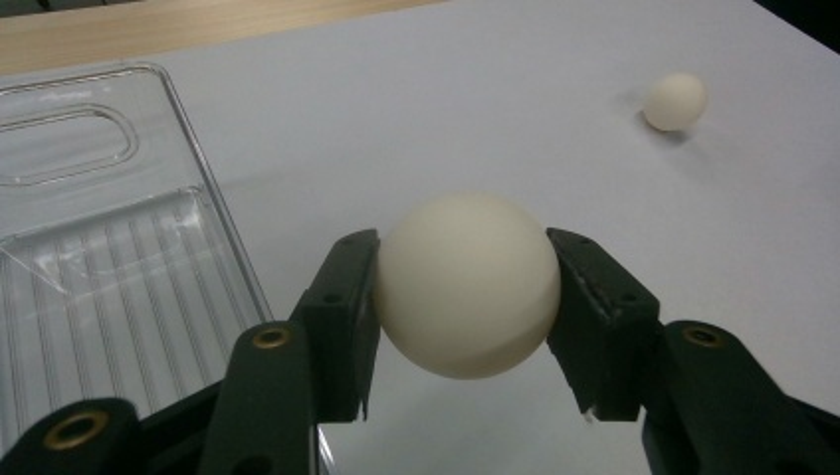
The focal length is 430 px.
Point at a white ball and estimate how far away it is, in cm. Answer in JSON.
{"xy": [468, 270], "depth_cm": 7.0}
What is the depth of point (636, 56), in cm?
37.2
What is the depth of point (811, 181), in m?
0.315
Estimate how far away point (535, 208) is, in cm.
25.7
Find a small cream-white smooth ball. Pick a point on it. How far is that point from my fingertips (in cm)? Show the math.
Where the fingertips would meet: at (456, 266), depth ≈ 11.4 cm
Small cream-white smooth ball: at (678, 97), depth ≈ 29.1 cm
Forward = object depth - fingertip depth = 29.1 - 11.4 = 17.7 cm
Right of the fingertips ≈ 16.6 cm
Down from the fingertips ≈ -10.3 cm
Total distance = √(forward² + right² + down²) = √(17.7² + 16.6² + (-10.3)²) = 26.4 cm
